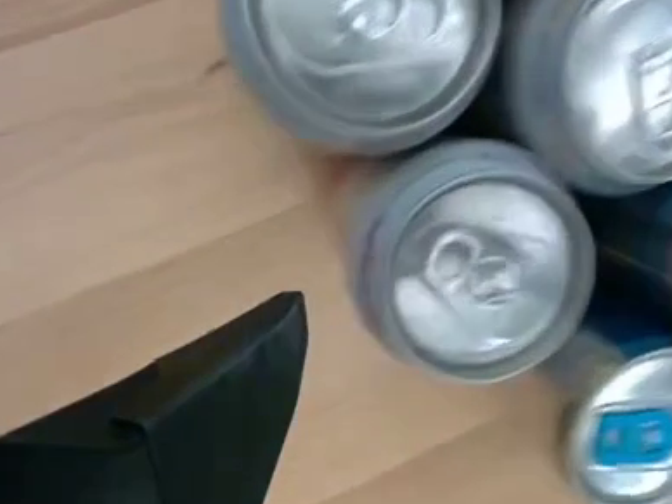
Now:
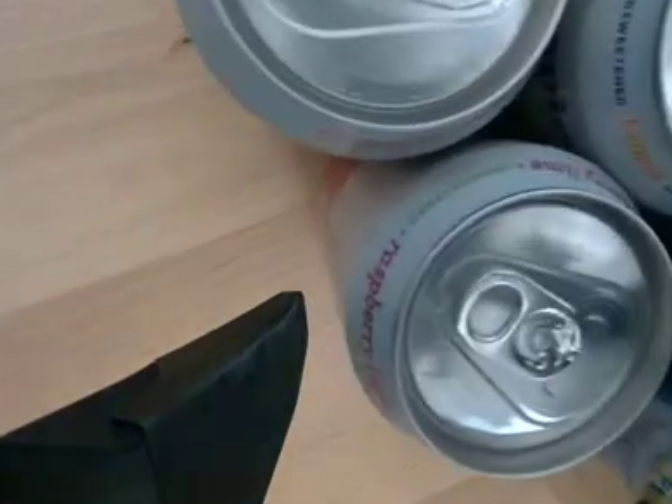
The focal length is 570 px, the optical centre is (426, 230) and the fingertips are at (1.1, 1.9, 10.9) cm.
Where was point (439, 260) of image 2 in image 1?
[411, 226]
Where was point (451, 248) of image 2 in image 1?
[419, 217]
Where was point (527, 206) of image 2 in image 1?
[473, 185]
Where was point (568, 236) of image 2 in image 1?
[504, 204]
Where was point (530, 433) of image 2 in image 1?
[489, 351]
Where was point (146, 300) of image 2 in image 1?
[182, 282]
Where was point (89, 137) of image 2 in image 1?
[138, 149]
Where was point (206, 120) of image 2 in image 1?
[232, 132]
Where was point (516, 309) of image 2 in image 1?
[469, 257]
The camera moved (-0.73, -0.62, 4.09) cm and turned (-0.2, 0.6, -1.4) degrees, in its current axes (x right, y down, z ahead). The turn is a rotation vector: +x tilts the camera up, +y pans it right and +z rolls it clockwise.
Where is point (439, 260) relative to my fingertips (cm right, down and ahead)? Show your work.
Match in image 1: (411, 226)
Lens distortion: small
Corrected for the turn = (411, 226) rotated by (0.2, -0.6, 1.4) degrees = (405, 224)
Disparity in y = 224 − 260 = -36 px
Pixels from centre = 224 − 230 = -6 px
Depth = (focal length × move down − pixels from centre × move ahead) / disparity = (570 × (-0.62) − (-6) × 4.09) / (-36) = (-353.4 − (-24.54)) / (-36) = -328.86 / (-36) = 9.1 cm
Right of the camera = (x − centre x) × depth / focal length = (439 − 426) × 9.1 / 570 = 0.2 cm
Down from the camera = (y − centre y) × depth / focal length = (260 − 230) × 9.1 / 570 = 0.5 cm
Offset = (right, down, depth) − fingertips = (0.2, 0.5, 9.1) − (1.1, 1.9, 10.9) = (-0.9, -1.4, -1.8) cm
If I closed now, would that point be between the fingertips? no
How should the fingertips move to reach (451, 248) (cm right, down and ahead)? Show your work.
Match in image 1: (419, 217)
Lens distortion: small
Corrected for the turn = (419, 217) rotated by (0.2, -0.6, 1.4) degrees = (413, 215)
Disparity in x = 413 − 451 = -38 px
Pixels from centre = 413 − 426 = -13 px
Depth = (focal length × move right − pixels from centre × move ahead) / disparity = (570 × (-0.73) − (-13) × 4.09) / (-38) = (-416.1 − (-53.17)) / (-38) = -362.93 / (-38) = 9.6 cm
Right of the camera = (x − centre x) × depth / focal length = (451 − 426) × 9.6 / 570 = 0.4 cm
Down from the camera = (y − centre y) × depth / focal length = (248 − 230) × 9.6 / 570 = 0.3 cm
Offset = (right, down, depth) − fingertips = (0.4, 0.3, 9.6) − (1.1, 1.9, 10.9) = (-0.7, -1.6, -1.3) cm
If I closed now, would that point be between the fingertips? no
